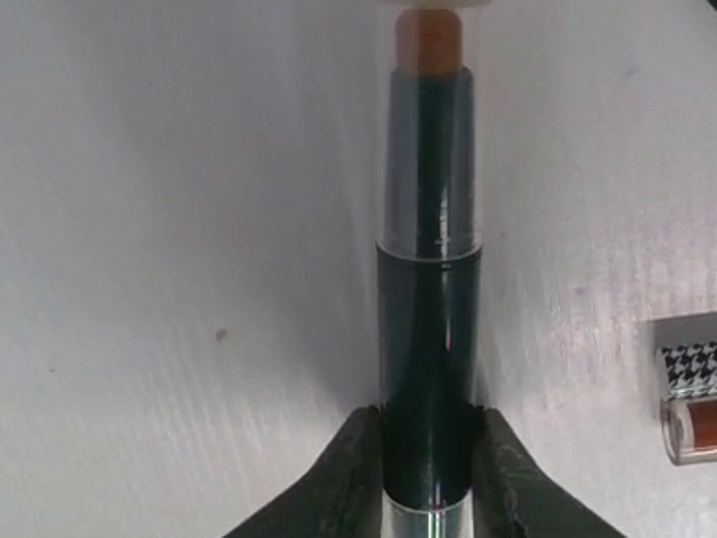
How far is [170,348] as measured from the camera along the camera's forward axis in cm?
14.6

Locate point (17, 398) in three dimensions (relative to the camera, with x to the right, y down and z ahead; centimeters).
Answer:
(-6.3, 2.4, 15.3)

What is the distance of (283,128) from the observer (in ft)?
0.417

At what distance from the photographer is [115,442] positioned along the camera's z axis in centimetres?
15.6

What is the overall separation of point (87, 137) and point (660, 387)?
0.106 m

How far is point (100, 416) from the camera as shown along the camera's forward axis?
15.3cm

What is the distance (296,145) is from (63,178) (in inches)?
1.50

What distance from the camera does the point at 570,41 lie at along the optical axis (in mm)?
118

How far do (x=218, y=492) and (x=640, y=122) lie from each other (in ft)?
0.347

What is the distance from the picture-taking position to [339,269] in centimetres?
13.7

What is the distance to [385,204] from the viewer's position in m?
0.131

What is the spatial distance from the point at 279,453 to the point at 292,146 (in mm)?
61

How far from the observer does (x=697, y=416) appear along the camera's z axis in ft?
0.445

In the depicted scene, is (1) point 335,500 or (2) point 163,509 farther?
(2) point 163,509

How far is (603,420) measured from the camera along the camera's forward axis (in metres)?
0.146

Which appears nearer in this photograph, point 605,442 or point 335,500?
point 335,500

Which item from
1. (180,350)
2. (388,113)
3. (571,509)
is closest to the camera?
(571,509)

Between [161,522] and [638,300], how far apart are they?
0.105 meters

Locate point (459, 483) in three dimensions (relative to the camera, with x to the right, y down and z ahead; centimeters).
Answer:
(1.8, 3.9, 13.9)

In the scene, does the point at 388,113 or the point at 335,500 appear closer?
the point at 335,500

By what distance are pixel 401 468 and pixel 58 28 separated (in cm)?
8.8

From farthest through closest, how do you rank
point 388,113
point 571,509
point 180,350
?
1. point 180,350
2. point 388,113
3. point 571,509

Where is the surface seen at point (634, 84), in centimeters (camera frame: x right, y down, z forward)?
(4.2, -2.8, 12.0)
